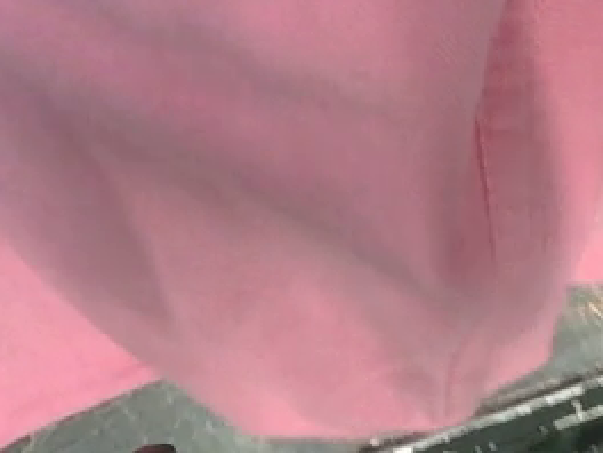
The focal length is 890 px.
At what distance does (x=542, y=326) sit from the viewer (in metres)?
0.154

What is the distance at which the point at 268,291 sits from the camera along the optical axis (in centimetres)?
14.8

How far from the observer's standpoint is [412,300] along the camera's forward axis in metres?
0.141

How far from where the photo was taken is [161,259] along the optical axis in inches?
5.74

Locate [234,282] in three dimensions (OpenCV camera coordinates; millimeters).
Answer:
(-10, 9, 147)

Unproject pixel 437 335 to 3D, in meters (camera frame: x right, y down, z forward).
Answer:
(0.023, 0.018, 0.147)

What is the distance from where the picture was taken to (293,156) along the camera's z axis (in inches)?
4.82

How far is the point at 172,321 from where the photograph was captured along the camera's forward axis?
15.5cm

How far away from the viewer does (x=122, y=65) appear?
0.389 ft

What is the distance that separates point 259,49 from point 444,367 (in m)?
0.070

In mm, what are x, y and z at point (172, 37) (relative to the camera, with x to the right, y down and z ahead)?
(-15, -22, 113)

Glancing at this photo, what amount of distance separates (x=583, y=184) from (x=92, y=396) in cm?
12.8

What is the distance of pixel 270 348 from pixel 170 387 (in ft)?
0.212

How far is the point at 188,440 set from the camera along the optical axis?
217mm

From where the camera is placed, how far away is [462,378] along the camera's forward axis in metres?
0.160
